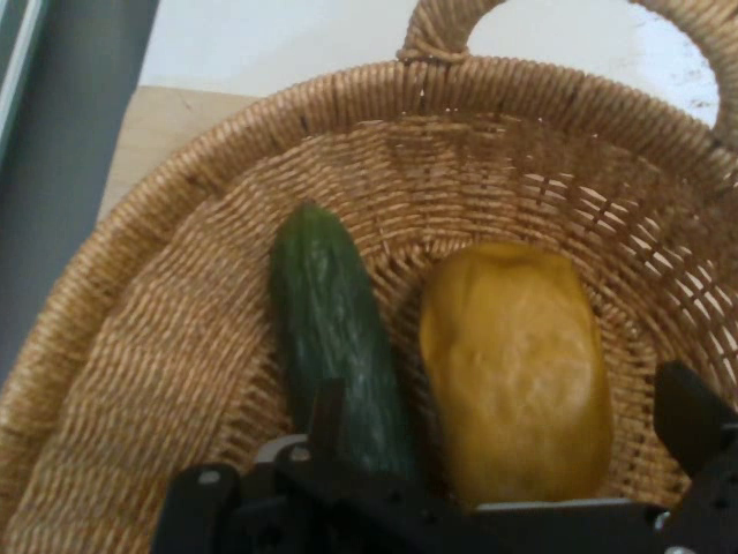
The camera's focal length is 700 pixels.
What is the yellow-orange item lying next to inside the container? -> A cucumber
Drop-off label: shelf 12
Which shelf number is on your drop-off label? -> The drop-off label says shelf 12.
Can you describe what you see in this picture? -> A woven basket holds a long dark green cucumber and a chunky yellow-orange item, with dark gripper parts at the bottom edge of the view.
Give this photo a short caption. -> Produce in a woven basket
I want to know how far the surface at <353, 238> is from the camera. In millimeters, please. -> 269 mm
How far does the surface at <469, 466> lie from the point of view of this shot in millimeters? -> 204 mm
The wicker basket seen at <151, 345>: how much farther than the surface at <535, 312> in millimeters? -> 39 mm
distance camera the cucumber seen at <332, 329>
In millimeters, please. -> 231 mm
